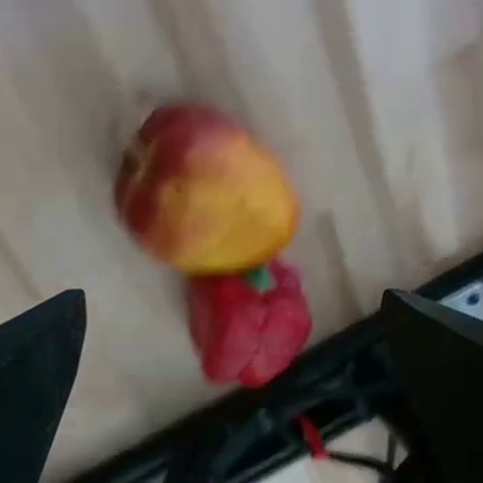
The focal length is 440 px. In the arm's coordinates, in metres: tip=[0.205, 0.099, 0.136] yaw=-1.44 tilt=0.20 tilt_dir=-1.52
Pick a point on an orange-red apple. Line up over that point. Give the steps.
Orange-red apple: at (205, 191)
Where the gripper would land: (190, 219)
Error right in the image ≈ 0.007 m
Error up in the image ≈ 0.011 m
Image right, in the arm's axes = (cos(yaw), sin(yaw)) = (cos(-1.44), sin(-1.44)) = (0.130, -0.991)
Image up, in the arm's axes = (-sin(yaw), cos(yaw)) = (0.991, 0.130)
Move = error right * image right + error up * image up = 0.007 * (0.130, -0.991) + 0.011 * (0.991, 0.130) = (0.012, -0.006) m
Target = tip + move = (0.205, 0.099) + (0.012, -0.006) = (0.217, 0.093) m
Length of the move = sqrt(0.012^2 + (-0.006)^2) = 0.013 m
Lined up already (within 0.02 m)? 0.013 < 0.02, so yes
